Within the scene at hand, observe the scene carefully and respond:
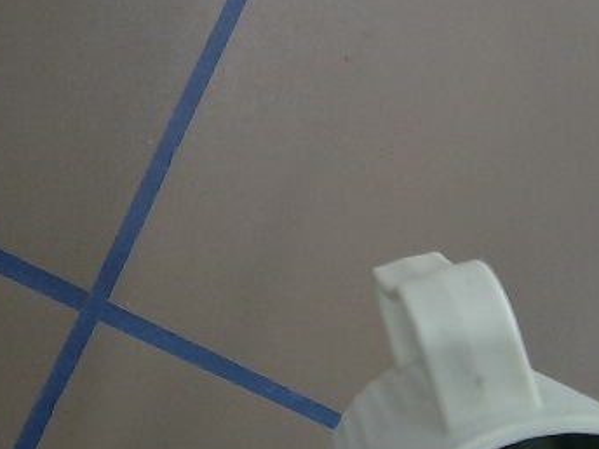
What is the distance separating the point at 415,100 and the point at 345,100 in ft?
0.173

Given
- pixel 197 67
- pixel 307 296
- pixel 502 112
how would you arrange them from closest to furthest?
1. pixel 197 67
2. pixel 307 296
3. pixel 502 112

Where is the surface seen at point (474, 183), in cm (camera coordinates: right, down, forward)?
(11.1, -2.6, 51.8)

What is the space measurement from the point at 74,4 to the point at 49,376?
0.566 ft

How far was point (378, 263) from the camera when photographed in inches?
18.66

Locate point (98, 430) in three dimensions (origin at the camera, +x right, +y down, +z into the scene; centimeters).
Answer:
(-9.5, 9.7, 37.9)

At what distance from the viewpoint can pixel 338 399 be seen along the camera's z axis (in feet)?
1.499

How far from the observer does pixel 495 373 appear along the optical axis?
6.75 inches

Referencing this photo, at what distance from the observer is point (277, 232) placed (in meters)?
0.436

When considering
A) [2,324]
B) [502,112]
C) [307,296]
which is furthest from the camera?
[502,112]

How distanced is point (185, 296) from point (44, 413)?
8.6 cm

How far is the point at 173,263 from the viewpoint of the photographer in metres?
0.402

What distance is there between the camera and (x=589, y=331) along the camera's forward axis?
0.579 m

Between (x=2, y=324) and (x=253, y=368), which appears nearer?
(x=2, y=324)

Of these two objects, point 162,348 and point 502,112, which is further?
point 502,112

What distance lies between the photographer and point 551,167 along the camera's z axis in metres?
0.559

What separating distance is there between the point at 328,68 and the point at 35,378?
0.227 metres

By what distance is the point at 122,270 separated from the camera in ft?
1.269

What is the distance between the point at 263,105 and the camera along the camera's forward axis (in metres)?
0.432

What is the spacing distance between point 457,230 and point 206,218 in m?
0.176

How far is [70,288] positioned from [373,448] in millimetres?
226

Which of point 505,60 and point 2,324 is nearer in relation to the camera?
point 2,324

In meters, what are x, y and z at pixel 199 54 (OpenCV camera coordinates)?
(-0.051, -0.087, 0.411)
